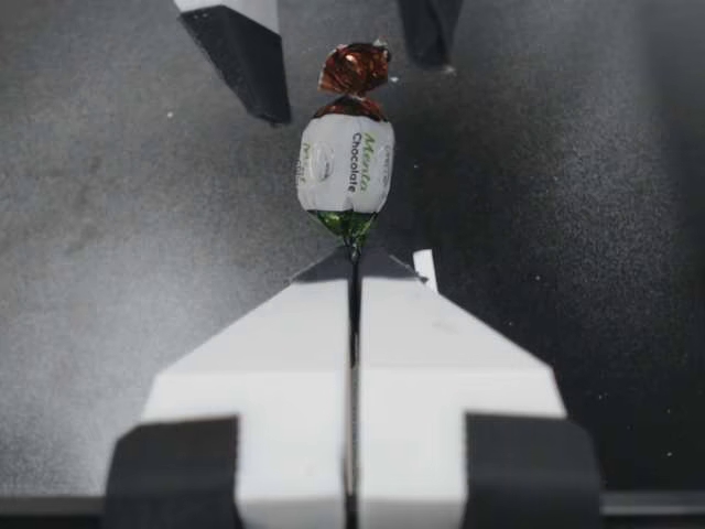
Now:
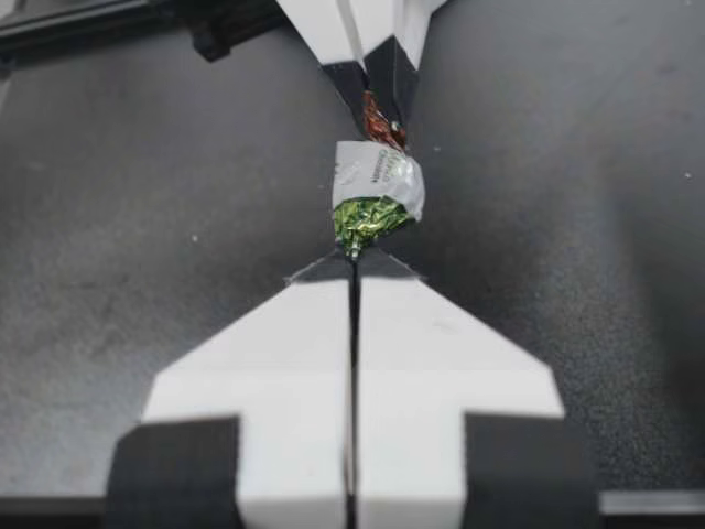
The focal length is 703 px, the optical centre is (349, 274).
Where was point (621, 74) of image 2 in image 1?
out of view
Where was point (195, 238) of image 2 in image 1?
[169, 115]
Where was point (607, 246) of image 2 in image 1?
[638, 119]
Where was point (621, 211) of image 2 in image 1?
[657, 75]
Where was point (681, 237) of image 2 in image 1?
out of view
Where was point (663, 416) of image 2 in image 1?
[688, 316]
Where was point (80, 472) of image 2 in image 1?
[70, 378]
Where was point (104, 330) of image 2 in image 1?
[79, 223]
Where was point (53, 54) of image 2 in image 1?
out of view
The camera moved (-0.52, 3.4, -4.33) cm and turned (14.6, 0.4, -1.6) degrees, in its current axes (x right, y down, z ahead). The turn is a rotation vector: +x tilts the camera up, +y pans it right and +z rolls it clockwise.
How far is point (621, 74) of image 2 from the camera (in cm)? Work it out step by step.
Match in image 1: out of view, so can't triangulate
Depth by eye ≈ 47.6 cm
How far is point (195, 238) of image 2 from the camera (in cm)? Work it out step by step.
Match in image 1: (169, 115)
Lens distortion: small
With the camera's turn undone = (169, 115) rotated by (-14.6, -0.4, 1.6) degrees = (170, 292)
Shift in y = 292 − 238 = 54 px
Pixels from centre = 292 − 274 = 18 px
Depth = (focal length × move down − pixels from centre × move ahead) / shift = (703 × 3.4 − 18 × (-4.33)) / 54 = (2390.2 − (-77.94)) / 54 = 2468.14 / 54 = 45.7 cm
